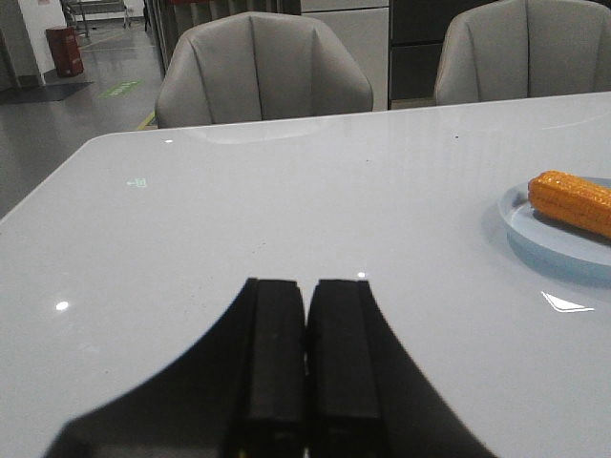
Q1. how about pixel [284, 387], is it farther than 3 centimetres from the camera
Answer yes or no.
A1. yes

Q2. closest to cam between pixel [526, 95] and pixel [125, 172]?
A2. pixel [125, 172]

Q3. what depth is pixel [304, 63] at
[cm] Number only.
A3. 113.1

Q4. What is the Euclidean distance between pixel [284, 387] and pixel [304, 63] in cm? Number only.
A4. 111.8

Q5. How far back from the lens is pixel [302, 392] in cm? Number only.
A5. 7.8

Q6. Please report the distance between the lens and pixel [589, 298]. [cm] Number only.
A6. 37.7

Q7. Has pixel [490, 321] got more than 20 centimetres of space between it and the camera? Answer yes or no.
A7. yes

